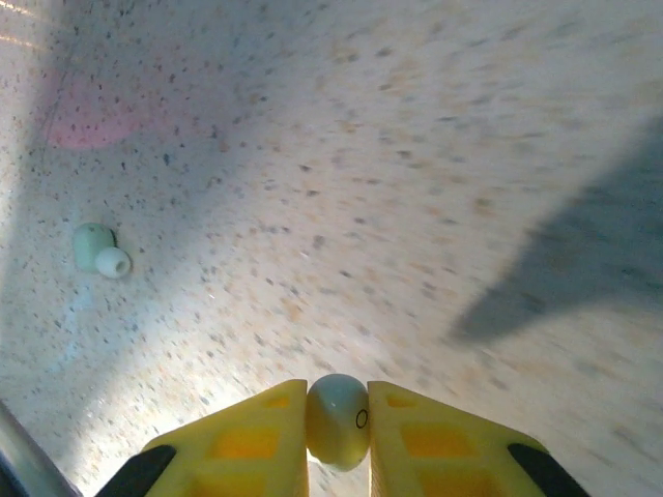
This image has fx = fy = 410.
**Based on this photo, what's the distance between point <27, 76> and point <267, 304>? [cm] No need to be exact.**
~18 cm

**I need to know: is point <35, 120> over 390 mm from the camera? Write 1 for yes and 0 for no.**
0

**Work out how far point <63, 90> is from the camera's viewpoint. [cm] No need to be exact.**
~18 cm

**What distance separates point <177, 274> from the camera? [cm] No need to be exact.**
~15 cm

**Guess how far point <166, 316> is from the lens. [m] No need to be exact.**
~0.16 m

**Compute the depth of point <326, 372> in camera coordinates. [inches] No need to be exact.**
~5 in

